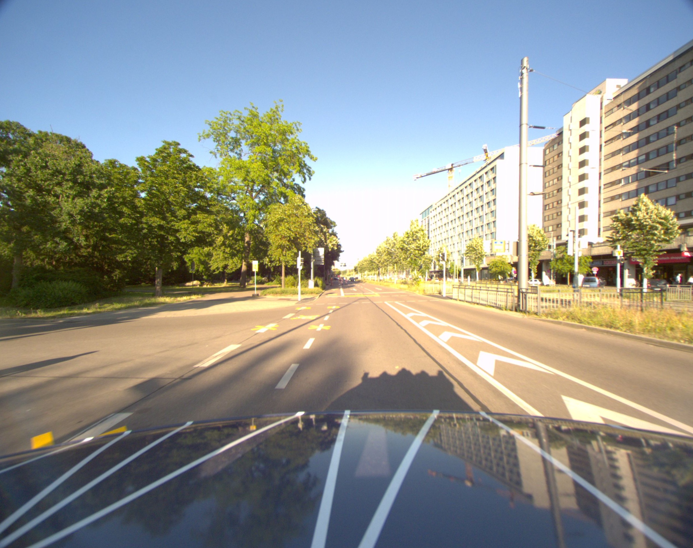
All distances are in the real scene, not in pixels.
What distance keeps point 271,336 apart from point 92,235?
22281mm

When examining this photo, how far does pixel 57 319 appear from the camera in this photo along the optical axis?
11.1 meters

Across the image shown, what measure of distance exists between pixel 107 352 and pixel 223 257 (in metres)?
38.9

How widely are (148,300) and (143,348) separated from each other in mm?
14285

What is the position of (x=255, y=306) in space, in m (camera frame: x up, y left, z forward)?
(-1.93, 5.32, 15.41)

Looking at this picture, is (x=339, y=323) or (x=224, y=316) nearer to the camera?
(x=339, y=323)

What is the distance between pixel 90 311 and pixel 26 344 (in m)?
6.98

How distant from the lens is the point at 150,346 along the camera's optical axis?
6.61 meters

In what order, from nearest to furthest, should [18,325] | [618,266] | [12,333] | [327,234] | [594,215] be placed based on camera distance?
[12,333]
[18,325]
[327,234]
[618,266]
[594,215]

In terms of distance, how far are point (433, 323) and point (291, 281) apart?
21413mm

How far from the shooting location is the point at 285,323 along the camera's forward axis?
31.8 ft

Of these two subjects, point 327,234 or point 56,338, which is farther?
point 327,234

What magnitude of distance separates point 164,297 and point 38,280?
656 cm

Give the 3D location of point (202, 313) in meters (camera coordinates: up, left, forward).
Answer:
(-1.92, 7.01, 12.82)

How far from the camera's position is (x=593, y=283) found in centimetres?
3369

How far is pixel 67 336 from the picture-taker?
26.5 ft

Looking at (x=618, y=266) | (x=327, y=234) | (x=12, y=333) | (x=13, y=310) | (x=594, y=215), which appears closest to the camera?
(x=12, y=333)

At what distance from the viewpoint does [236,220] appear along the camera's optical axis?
2459 centimetres

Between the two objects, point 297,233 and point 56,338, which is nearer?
point 56,338

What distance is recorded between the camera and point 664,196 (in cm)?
4158

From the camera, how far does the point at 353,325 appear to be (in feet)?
29.7

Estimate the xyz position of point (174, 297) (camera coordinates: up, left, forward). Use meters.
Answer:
(-1.89, 13.84, 21.22)

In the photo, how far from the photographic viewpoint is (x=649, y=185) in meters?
44.1
